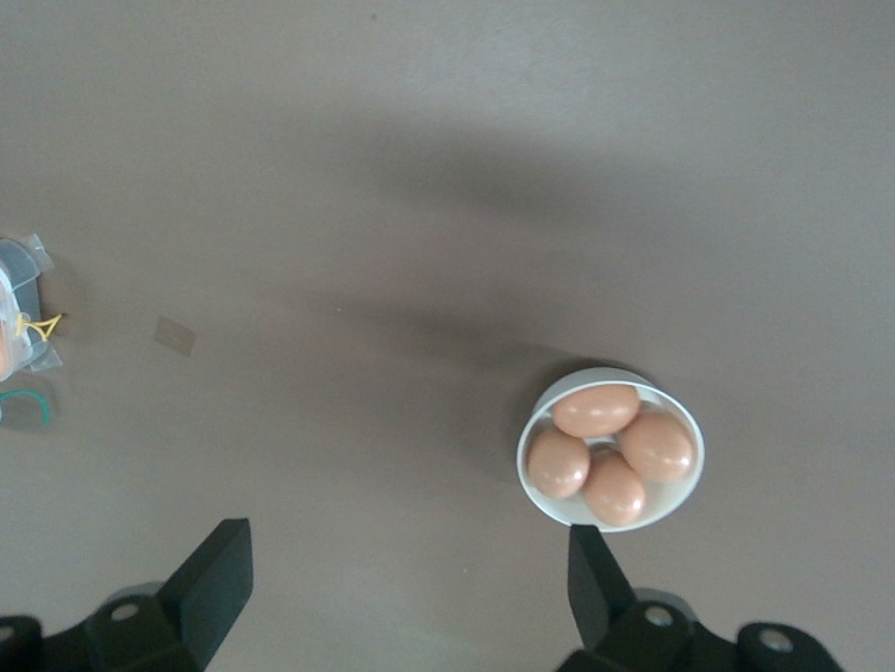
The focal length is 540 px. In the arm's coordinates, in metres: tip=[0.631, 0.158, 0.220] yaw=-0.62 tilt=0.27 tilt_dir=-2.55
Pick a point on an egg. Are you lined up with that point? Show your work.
Egg: at (557, 455)
Where the gripper would land: (463, 307)
Gap right in the picture ≈ 0.065 m
Gap up in the picture ≈ -0.089 m
Picture right, in the arm's axes = (cos(yaw), sin(yaw)) = (cos(-0.62), sin(-0.62)) = (0.814, -0.581)
Picture up, in the arm's axes = (-sin(yaw), cos(yaw)) = (0.581, 0.814)
Move = gap right × picture right + gap up × picture up = 0.065 × (0.814, -0.581) + (-0.089) × (0.581, 0.814) = (0.001, -0.110) m
Goal = tip + move = (0.631, 0.158) + (0.001, -0.110) = (0.632, 0.048) m
Length of the move = √(0.001² + (-0.110)²) = 0.110 m
Lined up (within 0.02 m)? 0.110 ≥ 0.02, so no
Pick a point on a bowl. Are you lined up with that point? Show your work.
Bowl: at (663, 496)
Where the gripper would land: (463, 307)
Gap right in the picture ≈ 0.140 m
Gap up in the picture ≈ -0.122 m
Picture right, in the arm's axes = (cos(yaw), sin(yaw)) = (cos(-0.62), sin(-0.62)) = (0.814, -0.581)
Picture up, in the arm's axes = (-sin(yaw), cos(yaw)) = (0.581, 0.814)
Move = gap right × picture right + gap up × picture up = 0.140 × (0.814, -0.581) + (-0.122) × (0.581, 0.814) = (0.043, -0.181) m
Goal = tip + move = (0.631, 0.158) + (0.043, -0.181) = (0.674, -0.023) m
Length of the move = √(0.043² + (-0.181)²) = 0.186 m
Lined up (within 0.02 m)? 0.186 ≥ 0.02, so no
